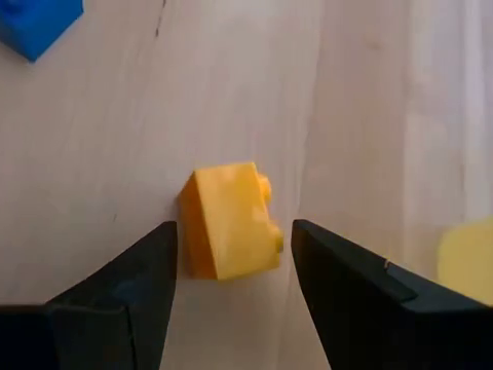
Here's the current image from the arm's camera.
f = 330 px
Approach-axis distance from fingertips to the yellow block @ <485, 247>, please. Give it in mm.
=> Approx. 11 mm.
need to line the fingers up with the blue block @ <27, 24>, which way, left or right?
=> Left.
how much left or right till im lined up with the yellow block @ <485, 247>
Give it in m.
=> About 0.10 m to the right, I think.
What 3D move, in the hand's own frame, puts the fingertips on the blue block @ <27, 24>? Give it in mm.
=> It's 71 mm to the left, 68 mm up and 31 mm forward in the gripper's frame.
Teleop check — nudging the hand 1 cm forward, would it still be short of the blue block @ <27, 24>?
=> Yes.
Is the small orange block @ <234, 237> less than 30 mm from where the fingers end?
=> Yes.
